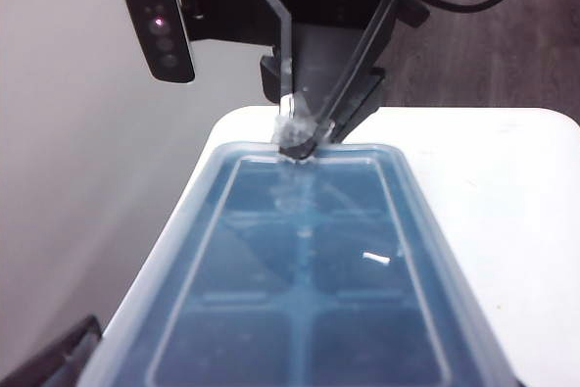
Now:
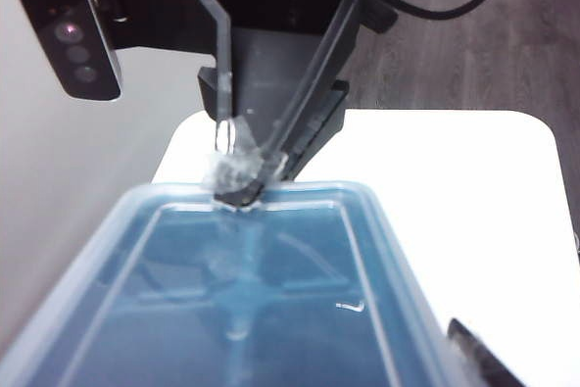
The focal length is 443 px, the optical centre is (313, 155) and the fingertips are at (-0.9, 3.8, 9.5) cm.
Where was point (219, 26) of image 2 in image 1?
[283, 22]
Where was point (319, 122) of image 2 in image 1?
[359, 101]
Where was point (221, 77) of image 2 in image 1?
[284, 62]
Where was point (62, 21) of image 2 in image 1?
[155, 17]
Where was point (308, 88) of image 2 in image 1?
[351, 71]
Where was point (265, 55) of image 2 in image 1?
[317, 45]
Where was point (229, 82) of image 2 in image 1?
[290, 66]
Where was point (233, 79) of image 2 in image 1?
[293, 64]
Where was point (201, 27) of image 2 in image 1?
[265, 24]
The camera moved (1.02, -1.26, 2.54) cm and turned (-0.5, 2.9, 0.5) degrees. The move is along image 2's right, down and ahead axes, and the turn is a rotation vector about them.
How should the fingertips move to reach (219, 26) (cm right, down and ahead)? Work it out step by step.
In image 1: (283, 22)
Lens distortion: small
With the camera's turn undone = (283, 22) rotated by (0.5, -2.9, -0.5) degrees = (259, 17)
Disparity in x = 259 - 219 = 40 px
Pixels from centre = 259 - 313 = -54 px
Depth = (focal length * move right - pixels from centre * move ahead) / disparity = (443 * 1.02 - (-54) * 2.54) / 40 = (451.86 - (-137.16)) / 40 = 589.02 / 40 = 14.7 cm
Right of the camera = (x - centre x) * depth / focal length = (219 - 313) * 14.7 / 443 = -3.1 cm
Down from the camera = (y - centre y) * depth / focal length = (26 - 155) * 14.7 / 443 = -4.3 cm
Offset = (right, down, depth) - fingertips = (-3.1, -4.3, 14.7) - (-0.9, 3.8, 9.5) = (-2.2, -8.1, 5.2) cm
Between the fingers? no
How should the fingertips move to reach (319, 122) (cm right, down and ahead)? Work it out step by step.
In image 1: (359, 101)
Lens distortion: small
With the camera's turn undone = (359, 101) rotated by (0.5, -2.9, -0.5) degrees = (336, 97)
Disparity in y = 97 - 122 = -25 px
Pixels from centre = 97 - 155 = -58 px
Depth = (focal length * move down - pixels from centre * move ahead) / disparity = (443 * (-1.26) - (-58) * 2.54) / (-25) = (-558.18 - (-147.32)) / (-25) = -410.86 / (-25) = 16.4 cm
Right of the camera = (x - centre x) * depth / focal length = (319 - 313) * 16.4 / 443 = 0.2 cm
Down from the camera = (y - centre y) * depth / focal length = (122 - 155) * 16.4 / 443 = -1.2 cm
Offset = (right, down, depth) - fingertips = (0.2, -1.2, 16.4) - (-0.9, 3.8, 9.5) = (1.1, -5.0, 6.9) cm
Between the fingers? no
